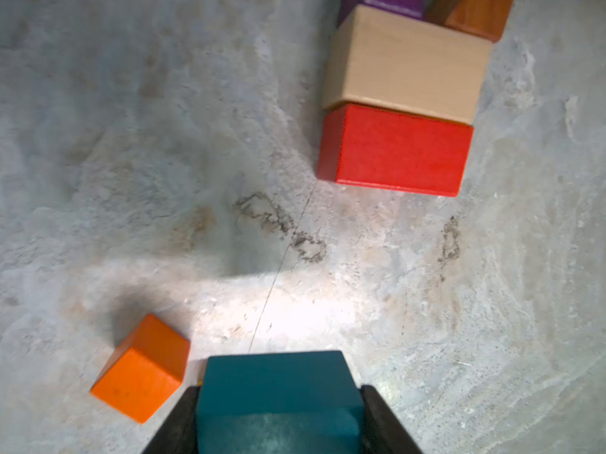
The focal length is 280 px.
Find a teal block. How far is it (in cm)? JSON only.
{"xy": [279, 408], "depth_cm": 7.9}
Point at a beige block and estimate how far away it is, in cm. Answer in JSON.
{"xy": [403, 64], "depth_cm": 10.8}
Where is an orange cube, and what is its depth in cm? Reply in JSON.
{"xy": [142, 374], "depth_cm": 12.4}
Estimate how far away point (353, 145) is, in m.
0.11
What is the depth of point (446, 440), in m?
0.21
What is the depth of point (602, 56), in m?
0.15
